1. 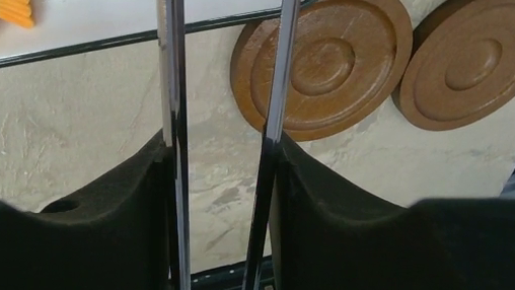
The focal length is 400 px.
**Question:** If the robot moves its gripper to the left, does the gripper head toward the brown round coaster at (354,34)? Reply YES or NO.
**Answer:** NO

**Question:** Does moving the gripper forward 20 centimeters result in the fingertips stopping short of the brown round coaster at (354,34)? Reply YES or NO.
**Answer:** NO

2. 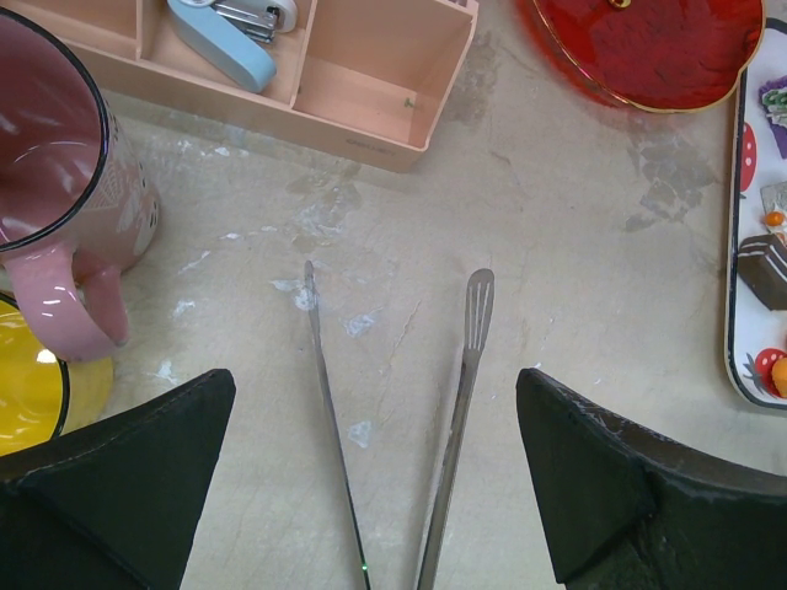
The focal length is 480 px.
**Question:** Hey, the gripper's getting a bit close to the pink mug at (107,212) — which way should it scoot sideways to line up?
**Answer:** left

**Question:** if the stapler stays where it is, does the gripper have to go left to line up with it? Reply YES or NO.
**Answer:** YES

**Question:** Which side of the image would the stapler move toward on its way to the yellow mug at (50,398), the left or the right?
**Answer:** left

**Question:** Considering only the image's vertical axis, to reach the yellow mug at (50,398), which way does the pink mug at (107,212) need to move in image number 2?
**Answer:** down

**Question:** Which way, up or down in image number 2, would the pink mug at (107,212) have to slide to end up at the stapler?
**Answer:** up

